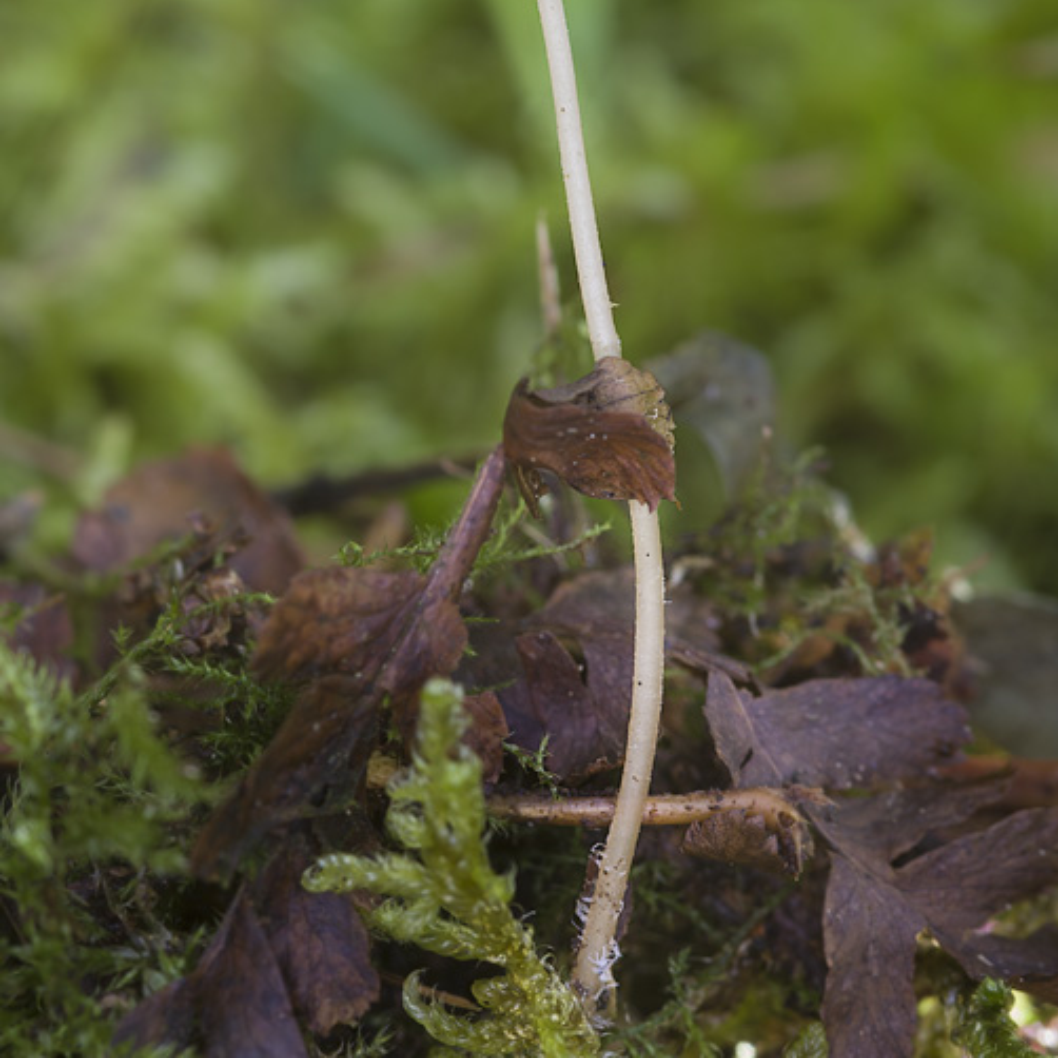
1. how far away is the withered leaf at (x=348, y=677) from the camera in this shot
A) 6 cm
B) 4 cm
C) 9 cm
C) 9 cm
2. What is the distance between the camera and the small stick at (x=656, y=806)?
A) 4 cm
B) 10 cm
B) 10 cm
